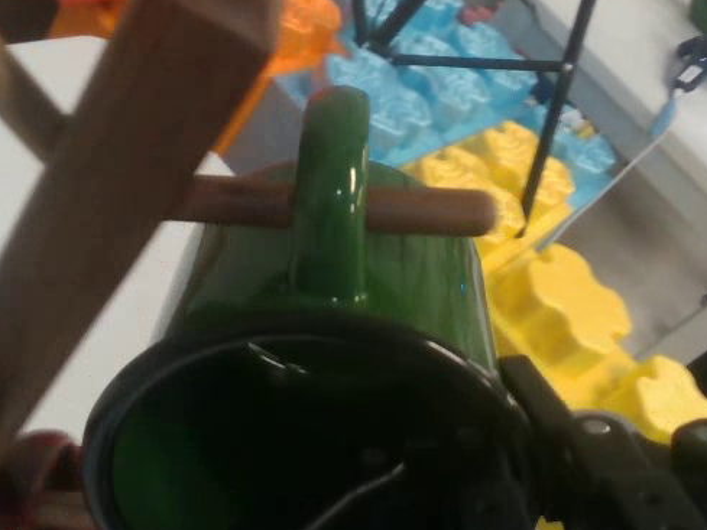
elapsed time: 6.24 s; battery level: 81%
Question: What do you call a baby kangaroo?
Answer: A joey

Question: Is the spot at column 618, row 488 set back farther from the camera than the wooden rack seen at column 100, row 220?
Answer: No.

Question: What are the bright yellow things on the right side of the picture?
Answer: Yellow flower-shaped molds

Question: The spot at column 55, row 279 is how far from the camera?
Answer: Around 6.6 in.

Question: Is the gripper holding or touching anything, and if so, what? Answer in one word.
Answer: Mug

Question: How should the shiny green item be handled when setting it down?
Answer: Keep it upright and lower it gently so it doesn't chip or knock against the wood.

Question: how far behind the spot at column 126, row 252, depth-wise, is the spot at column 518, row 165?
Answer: Around 32.9 in.

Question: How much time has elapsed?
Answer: 6.24 s

